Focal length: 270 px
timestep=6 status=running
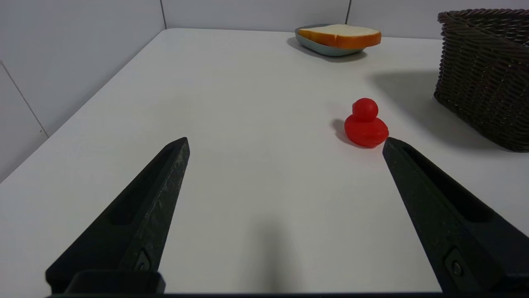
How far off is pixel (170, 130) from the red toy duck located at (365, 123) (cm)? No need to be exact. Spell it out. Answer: Twenty-three centimetres
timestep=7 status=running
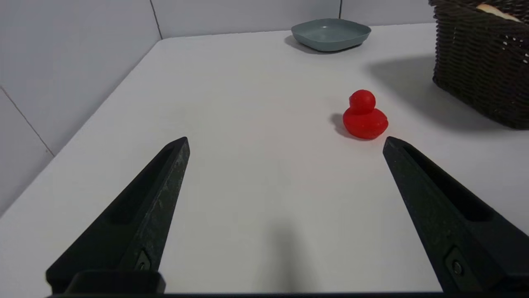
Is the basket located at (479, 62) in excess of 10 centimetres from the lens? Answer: Yes
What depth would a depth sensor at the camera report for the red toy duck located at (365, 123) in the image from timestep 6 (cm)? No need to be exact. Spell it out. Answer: Twenty-nine centimetres
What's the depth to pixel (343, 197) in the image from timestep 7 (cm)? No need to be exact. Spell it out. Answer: Twenty-four centimetres
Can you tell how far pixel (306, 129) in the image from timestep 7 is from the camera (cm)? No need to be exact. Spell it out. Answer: Thirty-two centimetres
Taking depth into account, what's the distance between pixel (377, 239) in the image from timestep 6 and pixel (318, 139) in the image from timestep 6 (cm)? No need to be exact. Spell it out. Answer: Thirteen centimetres
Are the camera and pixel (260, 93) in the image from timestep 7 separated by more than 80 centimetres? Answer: No
